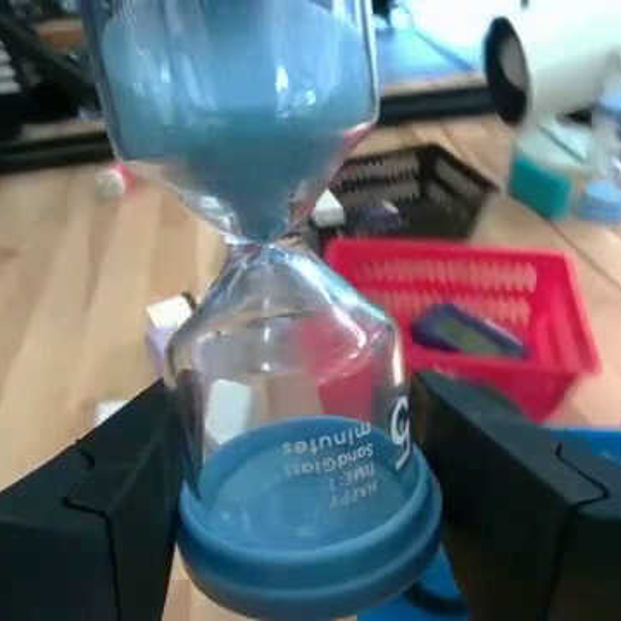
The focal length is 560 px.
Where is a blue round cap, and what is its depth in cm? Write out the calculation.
Location: (313, 526)
Edges: (181, 517), (439, 517)
Size in pixels = 439 - 181 = 258 px
True size: about 3.9 cm
Depth = focal length * true size / size in pixels = 560 * 3.9 / 258 = 8.5 cm
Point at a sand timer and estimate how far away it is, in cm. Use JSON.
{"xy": [238, 92], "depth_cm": 6.7}
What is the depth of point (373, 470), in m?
0.080
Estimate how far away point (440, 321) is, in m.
0.347
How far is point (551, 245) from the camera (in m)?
0.463
